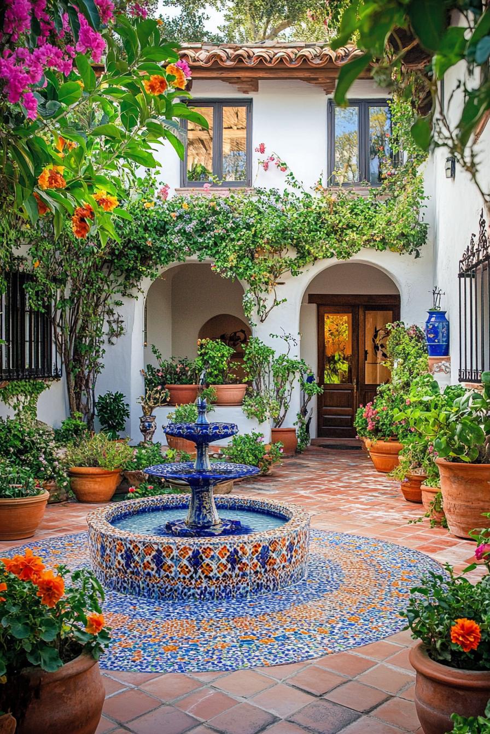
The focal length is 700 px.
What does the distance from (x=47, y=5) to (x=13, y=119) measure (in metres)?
0.62

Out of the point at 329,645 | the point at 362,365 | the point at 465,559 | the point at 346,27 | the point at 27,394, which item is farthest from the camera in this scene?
the point at 362,365

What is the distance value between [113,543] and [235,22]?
17.9 m

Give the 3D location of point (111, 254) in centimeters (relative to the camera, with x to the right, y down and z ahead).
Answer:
(-207, -175, 1088)

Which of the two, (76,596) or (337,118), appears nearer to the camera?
(76,596)

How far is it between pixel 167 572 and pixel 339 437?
967 centimetres

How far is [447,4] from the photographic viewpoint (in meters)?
1.09

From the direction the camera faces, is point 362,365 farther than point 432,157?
Yes

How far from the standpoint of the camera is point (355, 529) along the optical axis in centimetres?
677

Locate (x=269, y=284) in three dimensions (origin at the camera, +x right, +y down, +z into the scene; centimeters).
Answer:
(40, -133, 1136)

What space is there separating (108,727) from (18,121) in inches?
101

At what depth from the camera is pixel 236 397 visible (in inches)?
433

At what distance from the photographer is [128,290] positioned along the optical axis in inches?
442

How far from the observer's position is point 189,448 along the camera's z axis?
34.5ft

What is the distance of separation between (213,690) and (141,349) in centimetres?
869

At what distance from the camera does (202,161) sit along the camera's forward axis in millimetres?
11750

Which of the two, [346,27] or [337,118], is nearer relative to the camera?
[346,27]

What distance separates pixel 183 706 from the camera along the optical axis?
10.4 feet

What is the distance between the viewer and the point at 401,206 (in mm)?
10711

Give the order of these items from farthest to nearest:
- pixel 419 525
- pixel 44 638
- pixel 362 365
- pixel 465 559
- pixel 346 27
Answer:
pixel 362 365 > pixel 419 525 > pixel 465 559 > pixel 44 638 > pixel 346 27

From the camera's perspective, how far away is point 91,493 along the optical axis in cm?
818

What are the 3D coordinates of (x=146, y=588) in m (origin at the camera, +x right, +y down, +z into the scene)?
(-0.67, 1.52, 4.83)

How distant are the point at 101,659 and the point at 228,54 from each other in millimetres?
9735
